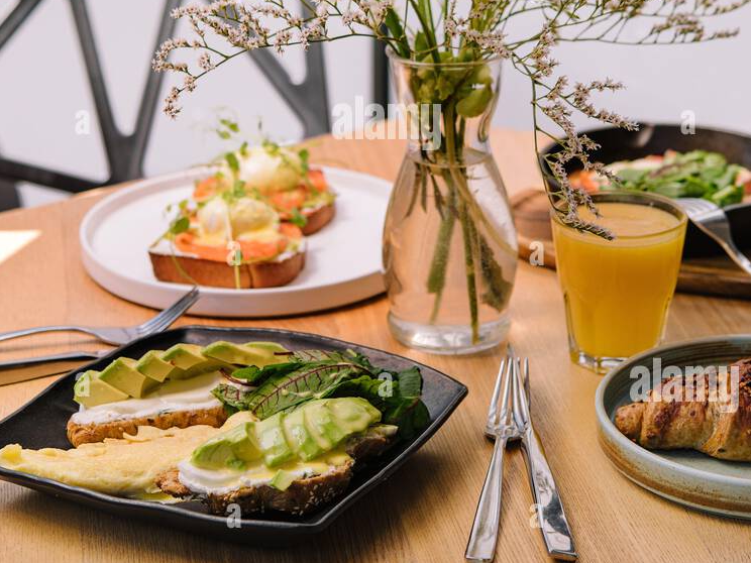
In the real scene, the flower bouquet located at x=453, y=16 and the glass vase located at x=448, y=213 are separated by 5.6 inches, point to point.
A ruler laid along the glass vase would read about 7.2 inches.
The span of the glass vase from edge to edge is 3.1 inches.
